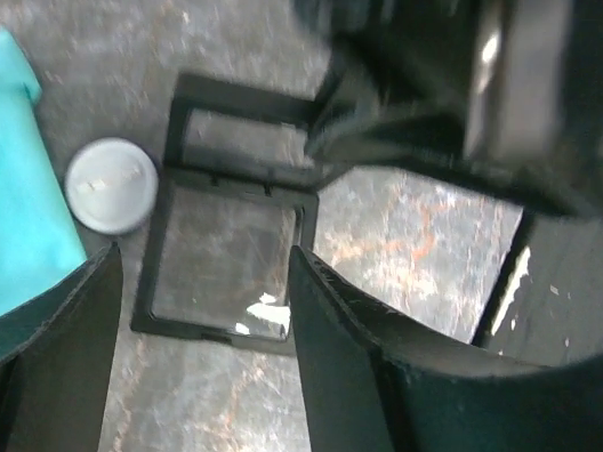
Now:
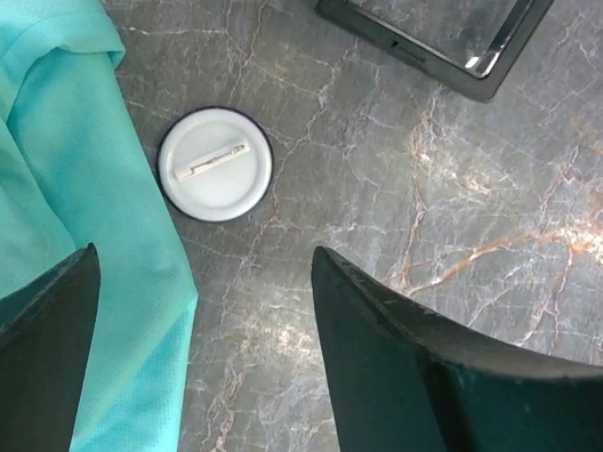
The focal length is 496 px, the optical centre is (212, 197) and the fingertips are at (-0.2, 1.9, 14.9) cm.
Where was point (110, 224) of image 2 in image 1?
[21, 226]
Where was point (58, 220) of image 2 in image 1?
out of view
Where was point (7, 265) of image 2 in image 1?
out of view
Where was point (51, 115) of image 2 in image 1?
out of view
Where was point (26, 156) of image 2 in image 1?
out of view
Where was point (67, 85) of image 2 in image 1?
out of view
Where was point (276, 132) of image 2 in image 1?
[162, 160]
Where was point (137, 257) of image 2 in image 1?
[44, 256]
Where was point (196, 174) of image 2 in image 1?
[94, 190]
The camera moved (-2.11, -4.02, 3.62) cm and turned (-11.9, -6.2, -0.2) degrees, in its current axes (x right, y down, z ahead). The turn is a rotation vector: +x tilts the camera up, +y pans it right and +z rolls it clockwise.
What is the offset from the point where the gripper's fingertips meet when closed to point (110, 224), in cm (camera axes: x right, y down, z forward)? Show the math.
In image 1: (21, 226)
Lens distortion: small
Without the rotation = (21, 226) rotated by (11.9, 6.2, 0.2) degrees = (79, 123)
Parallax in y = 123 − 224 = -101 px
Pixels from centre = 123 − 197 = -74 px
Depth = (focal length × move down − pixels from centre × move ahead) / parallax = (496 × (-4.02) − (-74) × 3.62) / (-101) = (-1993.92 − (-267.88)) / (-101) = -1726.04 / (-101) = 17.1 cm
Right of the camera = (x − centre x) × depth / focal length = (110 − 212) × 17.1 / 496 = -3.5 cm
Down from the camera = (y − centre y) × depth / focal length = (224 − 197) × 17.1 / 496 = 0.9 cm
From the fingertips = (right, down, depth) − fingertips = (-3.5, 0.9, 17.1) − (-0.2, 1.9, 14.9) = (-3.3, -1.0, 2.2) cm
Is that point where the fingertips would close? no
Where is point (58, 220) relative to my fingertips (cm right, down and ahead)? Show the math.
In image 1: out of view, so can't triangulate
Estimated depth ≈ 17.3 cm
Right of the camera = (x − centre x) × depth / focal length = (58 − 212) × 17.3 / 496 = -5.4 cm
Down from the camera = (y − centre y) × depth / focal length = (220 − 197) × 17.3 / 496 = 0.8 cm
From the fingertips = (right, down, depth) − fingertips = (-5.4, 0.8, 17.3) − (-0.2, 1.9, 14.9) = (-5.2, -1.1, 2.4) cm
Is that point where the fingertips would close? no
